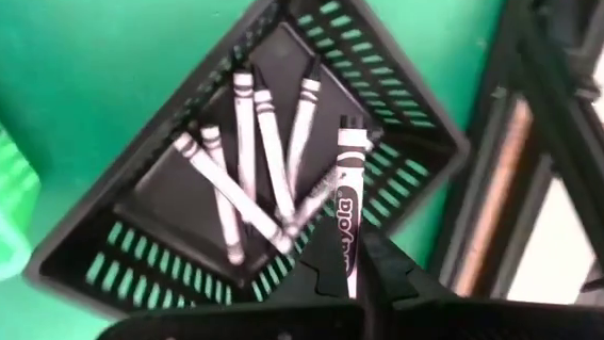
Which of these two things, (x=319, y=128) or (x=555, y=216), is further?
(x=555, y=216)

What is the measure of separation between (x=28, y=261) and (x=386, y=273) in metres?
0.117

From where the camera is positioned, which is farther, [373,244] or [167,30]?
[167,30]

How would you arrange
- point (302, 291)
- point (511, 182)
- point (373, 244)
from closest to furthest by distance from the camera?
1. point (302, 291)
2. point (373, 244)
3. point (511, 182)

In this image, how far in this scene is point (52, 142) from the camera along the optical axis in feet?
0.529

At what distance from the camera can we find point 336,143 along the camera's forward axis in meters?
0.193

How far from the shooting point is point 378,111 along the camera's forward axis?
18.5 centimetres

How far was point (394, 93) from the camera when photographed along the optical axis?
0.521ft

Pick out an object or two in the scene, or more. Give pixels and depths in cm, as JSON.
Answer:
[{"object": "black tray", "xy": [98, 260], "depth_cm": 14.7}, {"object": "grey-white crayon", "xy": [351, 223], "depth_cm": 9.9}]

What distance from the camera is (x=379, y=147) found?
19.5 centimetres

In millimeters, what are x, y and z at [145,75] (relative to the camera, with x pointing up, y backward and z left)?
(43, -161, 72)

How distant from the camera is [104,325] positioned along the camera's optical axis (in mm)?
196

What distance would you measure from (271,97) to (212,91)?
0.094 feet

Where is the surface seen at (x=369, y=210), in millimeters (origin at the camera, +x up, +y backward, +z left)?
(-21, -177, -35)

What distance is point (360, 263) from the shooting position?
0.086m

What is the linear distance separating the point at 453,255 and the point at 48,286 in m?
0.221

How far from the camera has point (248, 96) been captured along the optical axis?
0.550ft

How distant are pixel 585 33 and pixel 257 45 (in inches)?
6.64
